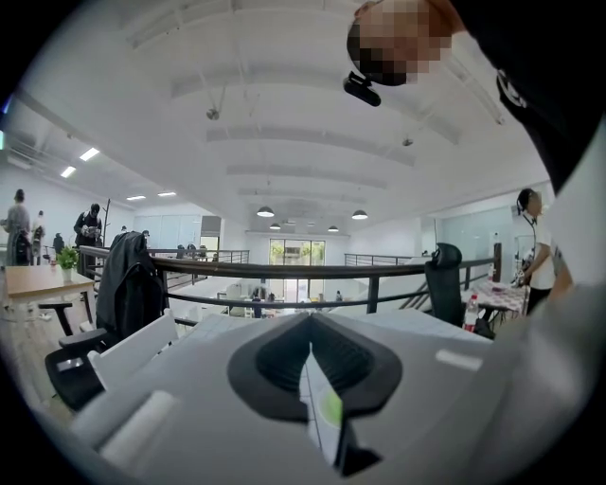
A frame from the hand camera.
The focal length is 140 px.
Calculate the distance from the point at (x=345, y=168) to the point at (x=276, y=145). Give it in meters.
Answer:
1.97 m
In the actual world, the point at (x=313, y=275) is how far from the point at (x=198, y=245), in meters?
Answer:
4.69 m
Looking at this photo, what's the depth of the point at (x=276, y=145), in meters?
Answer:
2.94 m
